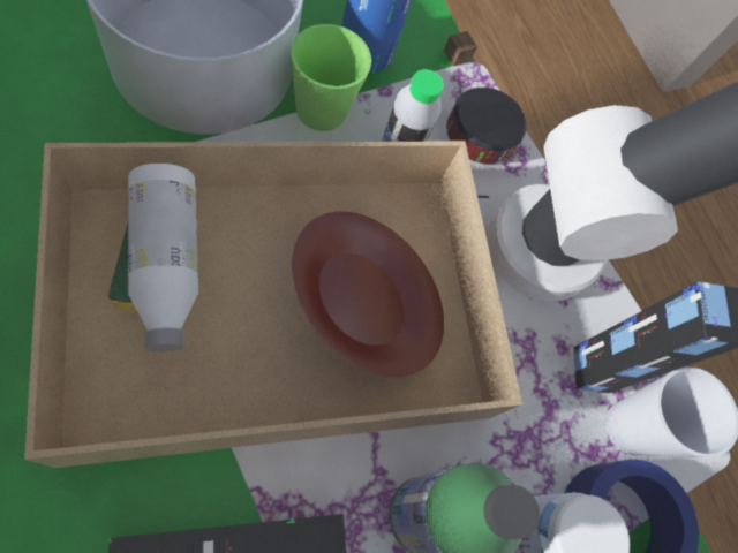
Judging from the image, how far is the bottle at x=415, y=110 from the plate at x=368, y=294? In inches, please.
About 7.3 in.
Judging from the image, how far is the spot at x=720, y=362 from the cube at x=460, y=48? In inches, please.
About 57.0 in.
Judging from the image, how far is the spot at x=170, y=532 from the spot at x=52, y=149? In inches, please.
About 13.0 in.
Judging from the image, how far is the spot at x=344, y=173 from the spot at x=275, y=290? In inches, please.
About 5.5 in.
